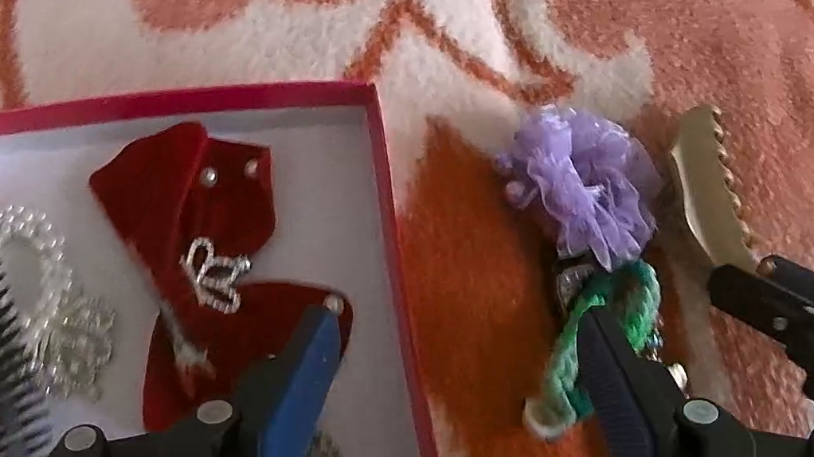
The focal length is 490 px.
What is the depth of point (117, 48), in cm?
19.4
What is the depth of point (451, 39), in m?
0.250
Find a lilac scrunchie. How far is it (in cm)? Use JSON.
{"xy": [592, 178], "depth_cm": 20.2}
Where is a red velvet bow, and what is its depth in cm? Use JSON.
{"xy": [177, 185], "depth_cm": 15.4}
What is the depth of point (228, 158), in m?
0.179
